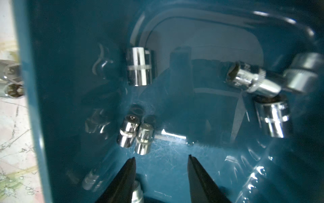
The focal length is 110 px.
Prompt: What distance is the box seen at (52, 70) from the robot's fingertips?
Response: approx. 3.6 in

